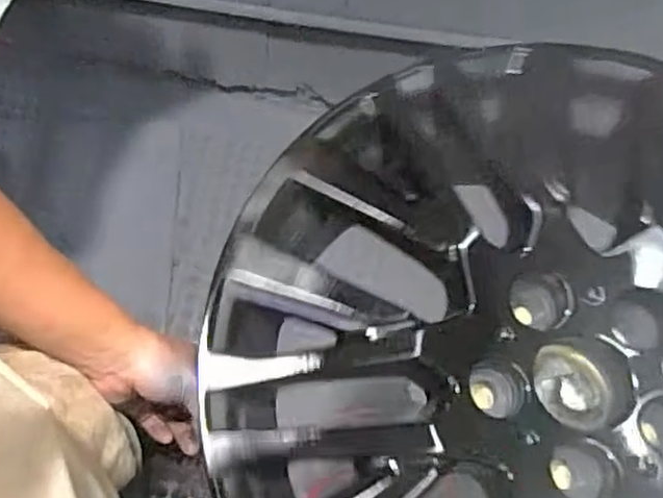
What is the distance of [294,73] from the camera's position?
1.494 meters

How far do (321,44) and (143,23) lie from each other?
0.386m

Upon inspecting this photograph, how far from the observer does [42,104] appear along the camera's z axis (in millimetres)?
1561

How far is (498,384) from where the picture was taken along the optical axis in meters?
0.505

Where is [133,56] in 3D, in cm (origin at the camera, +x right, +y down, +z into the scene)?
(-45.3, -44.0, 153.7)

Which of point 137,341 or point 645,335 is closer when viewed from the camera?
point 645,335

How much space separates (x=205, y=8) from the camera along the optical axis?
1.337 meters

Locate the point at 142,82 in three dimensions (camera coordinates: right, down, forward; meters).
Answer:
(-0.444, -0.389, 1.576)

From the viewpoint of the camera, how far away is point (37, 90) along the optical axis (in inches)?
61.14

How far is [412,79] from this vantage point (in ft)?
1.749

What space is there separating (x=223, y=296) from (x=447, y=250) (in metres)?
0.155

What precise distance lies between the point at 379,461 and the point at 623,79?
337 millimetres

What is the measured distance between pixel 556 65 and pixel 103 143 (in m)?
1.256

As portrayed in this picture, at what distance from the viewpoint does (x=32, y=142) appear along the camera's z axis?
61.92 inches

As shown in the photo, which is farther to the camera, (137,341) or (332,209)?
(137,341)

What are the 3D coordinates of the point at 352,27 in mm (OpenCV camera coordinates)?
(36, -409, 1287)

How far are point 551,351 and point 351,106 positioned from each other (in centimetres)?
22.7

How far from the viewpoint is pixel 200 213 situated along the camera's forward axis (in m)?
1.481

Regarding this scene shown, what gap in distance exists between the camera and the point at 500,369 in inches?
19.79

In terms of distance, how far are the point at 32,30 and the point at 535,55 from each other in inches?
51.81
